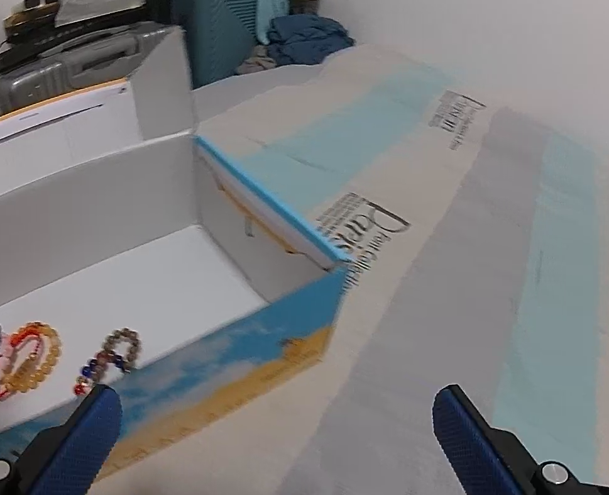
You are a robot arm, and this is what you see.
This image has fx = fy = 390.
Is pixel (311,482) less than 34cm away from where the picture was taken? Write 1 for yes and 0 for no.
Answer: 1
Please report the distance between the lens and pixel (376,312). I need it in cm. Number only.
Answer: 39
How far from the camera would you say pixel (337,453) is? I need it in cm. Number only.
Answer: 27
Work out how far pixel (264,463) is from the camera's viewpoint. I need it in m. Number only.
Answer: 0.26
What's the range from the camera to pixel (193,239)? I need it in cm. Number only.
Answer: 43
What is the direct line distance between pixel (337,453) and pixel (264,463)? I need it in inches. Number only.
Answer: 2
